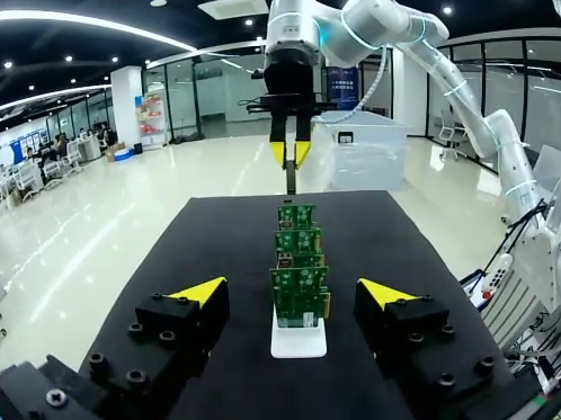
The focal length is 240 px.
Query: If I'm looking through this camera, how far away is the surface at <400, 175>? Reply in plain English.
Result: Looking through the camera, the surface at <400, 175> is about 241.6 cm away.
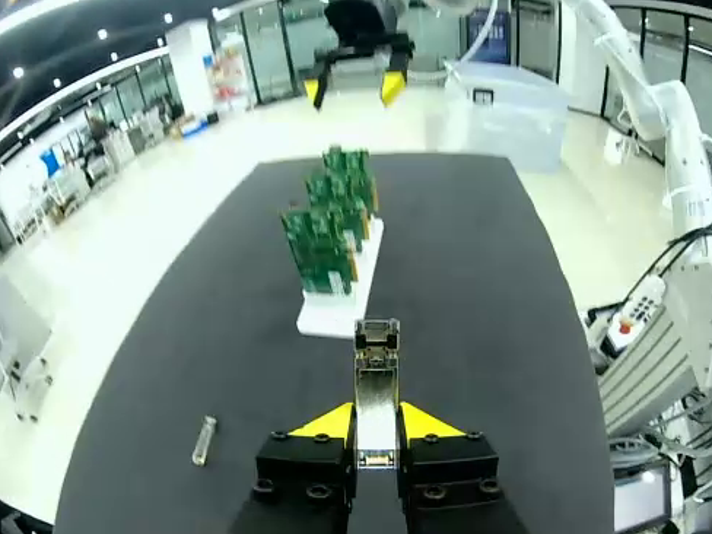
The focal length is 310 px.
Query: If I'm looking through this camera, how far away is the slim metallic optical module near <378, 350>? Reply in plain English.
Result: Looking through the camera, the slim metallic optical module near <378, 350> is about 11.2 cm away.
